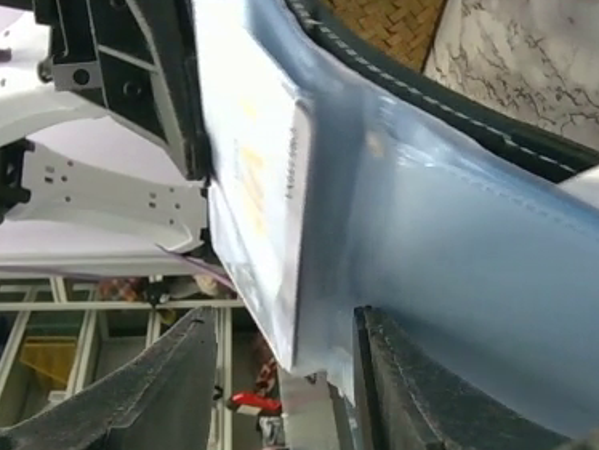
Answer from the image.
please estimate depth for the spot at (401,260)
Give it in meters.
around 0.124 m

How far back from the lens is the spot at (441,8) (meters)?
around 0.303 m

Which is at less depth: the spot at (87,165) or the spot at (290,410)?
the spot at (87,165)

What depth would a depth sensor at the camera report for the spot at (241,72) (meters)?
around 0.130 m

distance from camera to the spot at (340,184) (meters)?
around 0.117 m

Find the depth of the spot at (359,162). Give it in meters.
around 0.113 m

